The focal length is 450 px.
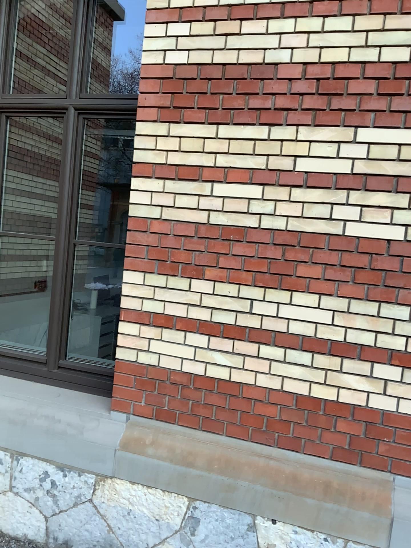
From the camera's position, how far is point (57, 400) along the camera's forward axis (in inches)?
102

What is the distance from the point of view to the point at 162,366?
93.8 inches

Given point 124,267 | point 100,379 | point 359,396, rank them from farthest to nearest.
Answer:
point 100,379
point 124,267
point 359,396

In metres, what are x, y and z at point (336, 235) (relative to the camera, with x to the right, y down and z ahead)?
(0.61, -0.15, 2.11)

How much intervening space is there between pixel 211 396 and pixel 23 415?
43.5 inches

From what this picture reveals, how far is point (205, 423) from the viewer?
7.62 feet

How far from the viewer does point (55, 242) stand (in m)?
2.81

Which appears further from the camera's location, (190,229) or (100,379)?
(100,379)

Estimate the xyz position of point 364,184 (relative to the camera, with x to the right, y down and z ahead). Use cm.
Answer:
(72, -38, 206)

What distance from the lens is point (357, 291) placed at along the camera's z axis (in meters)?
2.09

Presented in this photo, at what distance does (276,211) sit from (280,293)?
1.29ft

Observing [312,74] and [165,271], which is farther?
[165,271]

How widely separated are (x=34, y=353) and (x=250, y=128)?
1915 millimetres

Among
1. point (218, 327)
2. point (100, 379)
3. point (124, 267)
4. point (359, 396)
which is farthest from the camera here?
point (100, 379)

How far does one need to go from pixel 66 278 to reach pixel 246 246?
3.95 ft

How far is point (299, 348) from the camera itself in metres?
2.17

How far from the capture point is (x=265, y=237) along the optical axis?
220 cm

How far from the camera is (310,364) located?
85.1 inches

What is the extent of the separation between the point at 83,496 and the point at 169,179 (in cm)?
175

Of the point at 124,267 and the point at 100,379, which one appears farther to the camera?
the point at 100,379

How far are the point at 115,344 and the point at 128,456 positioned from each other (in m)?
0.58

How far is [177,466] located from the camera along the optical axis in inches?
89.7

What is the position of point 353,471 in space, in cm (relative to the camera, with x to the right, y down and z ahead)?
(69, 94, 211)
